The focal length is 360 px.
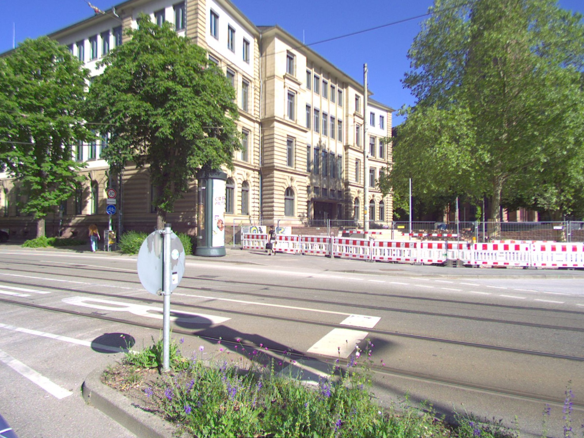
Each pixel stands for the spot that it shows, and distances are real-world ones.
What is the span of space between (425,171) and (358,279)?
18459mm

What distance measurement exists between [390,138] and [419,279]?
2171cm

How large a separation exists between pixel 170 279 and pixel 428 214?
71128mm

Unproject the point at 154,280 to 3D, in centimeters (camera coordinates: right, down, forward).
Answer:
(-392, 170, 1010)

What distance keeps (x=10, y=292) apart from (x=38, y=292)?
658 millimetres

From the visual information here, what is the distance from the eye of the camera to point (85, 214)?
31.4 metres

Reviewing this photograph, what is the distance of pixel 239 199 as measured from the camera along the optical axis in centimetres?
3127

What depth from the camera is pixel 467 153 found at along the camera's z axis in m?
26.0

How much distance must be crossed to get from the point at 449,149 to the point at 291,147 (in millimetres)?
15368

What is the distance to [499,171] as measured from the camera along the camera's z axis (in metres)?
28.0

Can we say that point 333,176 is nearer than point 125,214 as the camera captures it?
No

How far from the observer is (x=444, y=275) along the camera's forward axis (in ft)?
40.8

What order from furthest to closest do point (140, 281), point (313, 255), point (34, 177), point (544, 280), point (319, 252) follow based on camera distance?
point (34, 177) → point (313, 255) → point (319, 252) → point (544, 280) → point (140, 281)

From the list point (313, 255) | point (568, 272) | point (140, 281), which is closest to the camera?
point (140, 281)

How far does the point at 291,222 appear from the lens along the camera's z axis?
117 ft

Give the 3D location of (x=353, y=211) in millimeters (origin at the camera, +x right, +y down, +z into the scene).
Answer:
(7596, -968, 46505)

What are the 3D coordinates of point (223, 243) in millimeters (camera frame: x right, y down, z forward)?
(-3673, 1260, 19232)

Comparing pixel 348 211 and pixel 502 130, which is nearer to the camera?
pixel 502 130

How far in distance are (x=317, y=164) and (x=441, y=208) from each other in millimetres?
39748

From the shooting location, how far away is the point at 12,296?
738cm

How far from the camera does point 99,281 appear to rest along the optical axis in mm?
9794

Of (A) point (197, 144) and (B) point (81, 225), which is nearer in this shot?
(A) point (197, 144)

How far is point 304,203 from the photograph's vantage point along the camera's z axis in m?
37.6
